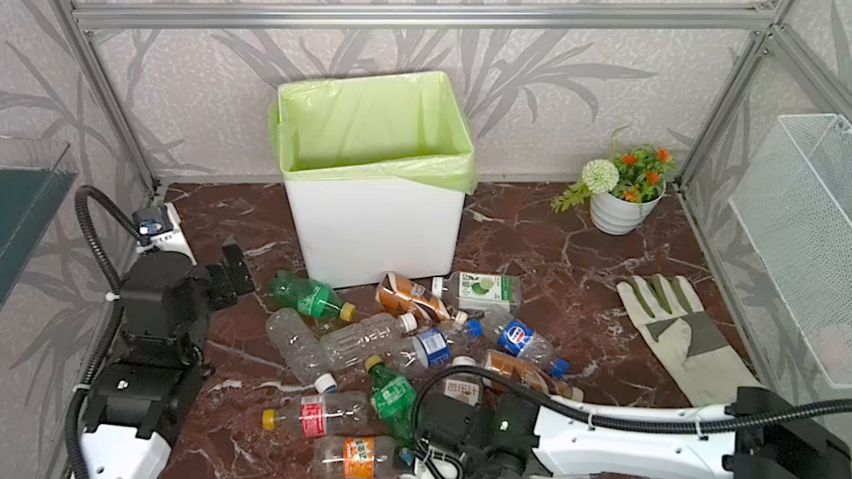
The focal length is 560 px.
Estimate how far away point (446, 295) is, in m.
1.024
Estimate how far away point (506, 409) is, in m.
0.602
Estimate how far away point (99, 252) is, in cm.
49.7
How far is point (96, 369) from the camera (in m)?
0.536
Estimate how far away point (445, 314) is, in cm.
98.3
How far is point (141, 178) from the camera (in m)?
1.240
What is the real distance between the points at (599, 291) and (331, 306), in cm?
50.4
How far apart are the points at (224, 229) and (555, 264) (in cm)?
67.1
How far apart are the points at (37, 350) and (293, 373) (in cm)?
41.4
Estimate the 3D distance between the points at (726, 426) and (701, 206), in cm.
90.9
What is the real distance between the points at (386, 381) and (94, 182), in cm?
67.6
